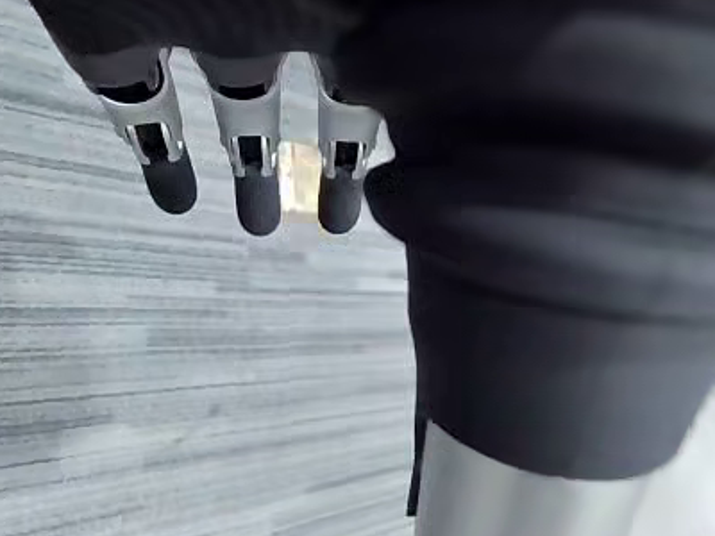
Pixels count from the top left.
<question>Pick the farther one: the spot at pixel (512, 460) or the spot at pixel (58, 111).</question>
<answer>The spot at pixel (58, 111)</answer>
<question>How far would I have to move to get from the spot at pixel (104, 45) to the spot at pixel (581, 293) in a straight line?</question>
<answer>3.5 inches</answer>
<question>the spot at pixel (581, 293) further from lens than the spot at pixel (104, 45)</question>
<answer>No</answer>
<question>What distance separates the spot at pixel (365, 356) from the camera?</question>
<answer>29.8 inches</answer>
<question>depth of the spot at pixel (451, 75)</question>
<answer>2.4 inches</answer>
